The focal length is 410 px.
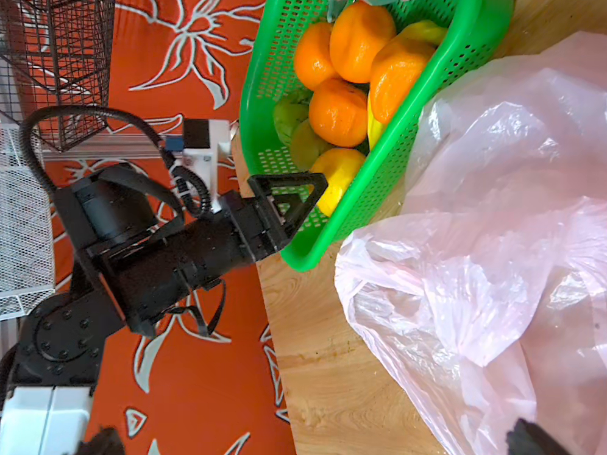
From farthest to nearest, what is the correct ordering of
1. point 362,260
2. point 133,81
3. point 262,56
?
point 133,81, point 262,56, point 362,260

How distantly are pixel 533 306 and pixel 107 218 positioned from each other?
1.055 feet

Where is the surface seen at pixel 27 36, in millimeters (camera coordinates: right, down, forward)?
(-364, -238, 549)

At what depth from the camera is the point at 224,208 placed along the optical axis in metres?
0.368

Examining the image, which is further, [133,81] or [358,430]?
[133,81]

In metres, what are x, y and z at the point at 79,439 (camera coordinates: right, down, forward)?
(-0.174, 0.154, 0.333)

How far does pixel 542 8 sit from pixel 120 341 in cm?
75.3

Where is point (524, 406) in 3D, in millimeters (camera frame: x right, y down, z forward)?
(141, 106, 258)

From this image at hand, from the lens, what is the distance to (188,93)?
2.499 feet

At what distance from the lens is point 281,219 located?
14.75 inches

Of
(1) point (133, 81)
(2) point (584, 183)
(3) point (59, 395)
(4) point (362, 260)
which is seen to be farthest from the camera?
(1) point (133, 81)

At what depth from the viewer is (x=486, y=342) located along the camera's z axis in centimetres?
22.5

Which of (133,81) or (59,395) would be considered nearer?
(59,395)

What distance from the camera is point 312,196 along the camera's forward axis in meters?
0.395

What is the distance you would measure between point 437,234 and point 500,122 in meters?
0.079

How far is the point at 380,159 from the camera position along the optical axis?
34.8cm

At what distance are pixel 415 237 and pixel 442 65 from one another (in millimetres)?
117

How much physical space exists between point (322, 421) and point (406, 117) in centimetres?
51.5

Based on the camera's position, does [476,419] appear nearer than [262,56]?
Yes

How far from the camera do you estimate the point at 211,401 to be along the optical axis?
772 mm

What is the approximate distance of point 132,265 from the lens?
1.189 feet

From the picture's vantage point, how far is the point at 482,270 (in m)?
0.209

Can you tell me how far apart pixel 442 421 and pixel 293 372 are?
46.8cm
